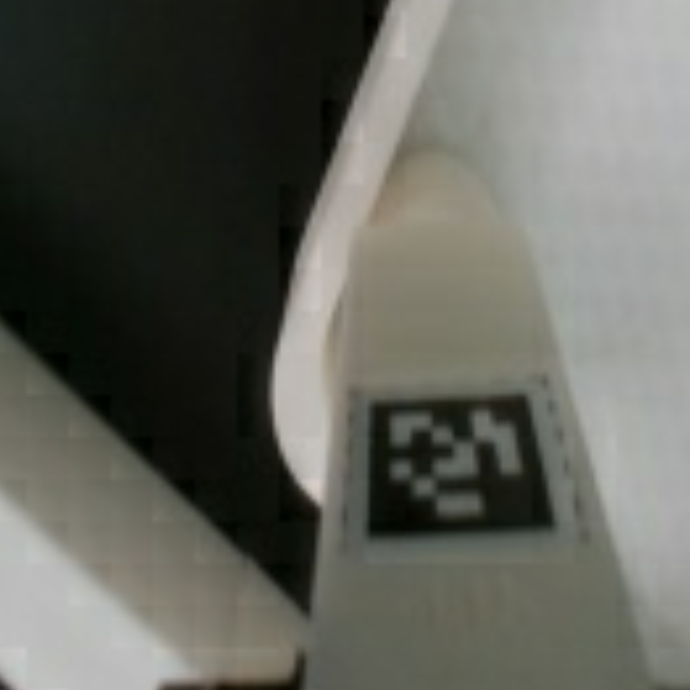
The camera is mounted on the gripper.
please estimate depth for pixel <434, 118>
Report lengths in millimeters.
167 millimetres
Is pixel <513, 13> less than 300 millimetres out from the lens?
yes
Tell me the distance from the camera to pixel <129, 60>. Report lengths in millimeters.
170 millimetres
quick q: pixel <624, 455> under 80 millimetres from the cam?
no
